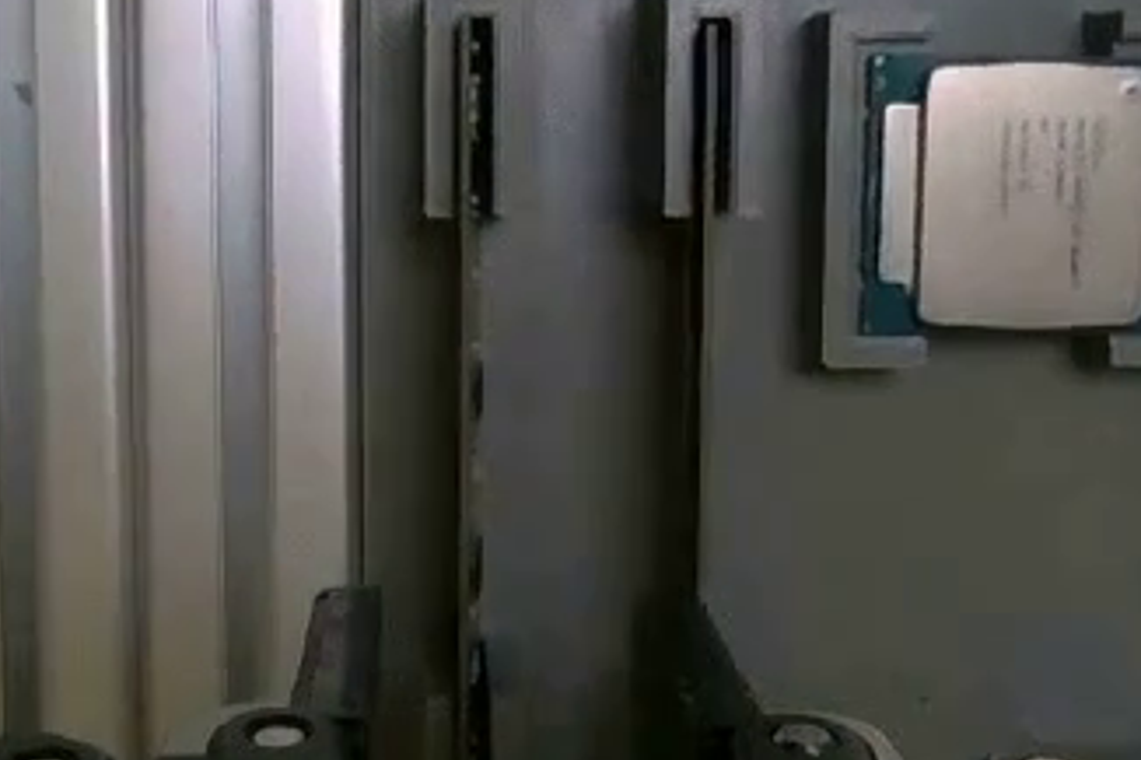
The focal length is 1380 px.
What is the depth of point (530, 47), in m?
0.228
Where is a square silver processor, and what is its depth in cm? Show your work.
Location: (1041, 152)
Edges: (1039, 64), (1039, 327)
Size in the image = 327 − 64 = 263 px
Physical size ≈ 4.2 cm
Depth = focal length × physical size / size in the image = 1380 × 4.2 / 263 = 22.0 cm
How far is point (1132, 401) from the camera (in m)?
0.234
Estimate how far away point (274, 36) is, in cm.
23.5
